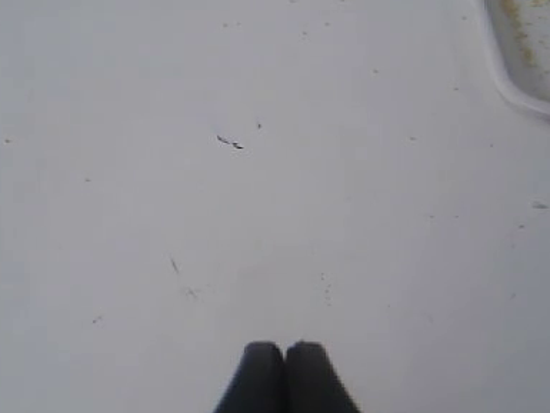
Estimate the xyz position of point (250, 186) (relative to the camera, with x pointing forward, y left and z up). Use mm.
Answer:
(298, 10, 8)

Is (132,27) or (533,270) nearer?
(533,270)

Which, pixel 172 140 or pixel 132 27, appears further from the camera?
pixel 132 27

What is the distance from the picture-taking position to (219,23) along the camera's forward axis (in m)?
0.380

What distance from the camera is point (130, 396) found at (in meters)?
0.239

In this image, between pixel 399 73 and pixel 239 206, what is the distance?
4.33 inches

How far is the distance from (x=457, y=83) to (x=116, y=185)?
16.4 cm

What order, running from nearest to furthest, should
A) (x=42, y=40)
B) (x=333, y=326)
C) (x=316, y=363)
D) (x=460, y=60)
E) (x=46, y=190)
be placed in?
(x=316, y=363) → (x=333, y=326) → (x=46, y=190) → (x=460, y=60) → (x=42, y=40)

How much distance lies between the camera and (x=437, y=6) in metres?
0.373

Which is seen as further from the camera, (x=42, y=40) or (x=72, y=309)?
(x=42, y=40)

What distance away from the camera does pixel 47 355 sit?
0.252 metres

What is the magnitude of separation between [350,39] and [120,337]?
195 millimetres

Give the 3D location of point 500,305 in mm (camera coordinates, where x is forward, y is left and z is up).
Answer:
(251, -80, -35)

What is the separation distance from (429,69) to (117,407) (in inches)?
8.32

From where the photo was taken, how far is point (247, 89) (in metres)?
0.341

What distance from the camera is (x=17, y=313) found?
10.42 inches

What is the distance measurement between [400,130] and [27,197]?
0.543 feet

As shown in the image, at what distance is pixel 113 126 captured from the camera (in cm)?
33.0

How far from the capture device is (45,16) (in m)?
0.396

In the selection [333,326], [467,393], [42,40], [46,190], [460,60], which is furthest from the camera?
[42,40]

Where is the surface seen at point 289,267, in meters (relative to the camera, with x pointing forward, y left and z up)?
(0.268, -0.005, -0.024)

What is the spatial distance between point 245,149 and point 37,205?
0.302 ft

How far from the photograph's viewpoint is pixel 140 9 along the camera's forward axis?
0.394m
